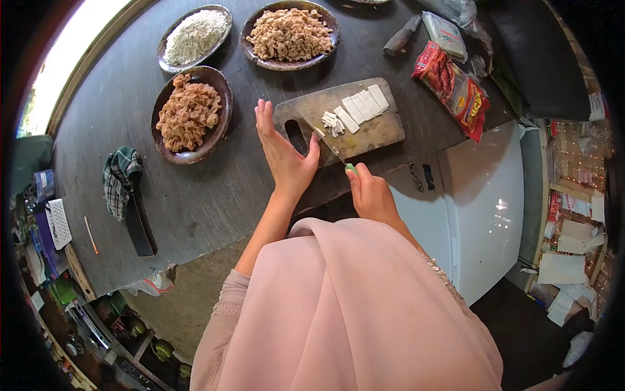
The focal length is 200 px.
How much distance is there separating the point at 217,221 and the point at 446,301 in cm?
39.4

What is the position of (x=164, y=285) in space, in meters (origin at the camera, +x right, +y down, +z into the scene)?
(-1.263, 0.686, 1.208)

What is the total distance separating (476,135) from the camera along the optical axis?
361mm

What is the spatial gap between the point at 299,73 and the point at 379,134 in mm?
189

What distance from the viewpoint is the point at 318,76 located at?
12.54 inches

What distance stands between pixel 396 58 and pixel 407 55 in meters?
0.035

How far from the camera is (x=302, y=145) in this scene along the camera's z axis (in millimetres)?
349

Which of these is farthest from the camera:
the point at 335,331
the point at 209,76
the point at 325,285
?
the point at 209,76

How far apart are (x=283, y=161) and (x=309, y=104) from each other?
0.114 m

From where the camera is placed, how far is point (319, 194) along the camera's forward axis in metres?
0.379

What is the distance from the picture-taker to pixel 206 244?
0.376 meters

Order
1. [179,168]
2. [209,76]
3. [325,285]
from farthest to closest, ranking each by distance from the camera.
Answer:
[179,168]
[209,76]
[325,285]

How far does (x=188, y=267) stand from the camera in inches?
55.37

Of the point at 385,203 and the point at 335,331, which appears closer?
the point at 335,331

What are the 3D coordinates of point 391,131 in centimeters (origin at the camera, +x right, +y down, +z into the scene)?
(14.3, -13.5, 33.9)

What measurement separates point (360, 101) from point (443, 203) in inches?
18.83

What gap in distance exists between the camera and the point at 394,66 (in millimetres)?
323

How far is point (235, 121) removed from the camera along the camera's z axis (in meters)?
0.325

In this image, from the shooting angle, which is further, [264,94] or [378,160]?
[378,160]

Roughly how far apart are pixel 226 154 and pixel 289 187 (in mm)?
141

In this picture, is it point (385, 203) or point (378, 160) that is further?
point (378, 160)

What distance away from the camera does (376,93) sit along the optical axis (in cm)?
32.0

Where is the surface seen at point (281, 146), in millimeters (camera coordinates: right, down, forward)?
(-50, -82, 281)
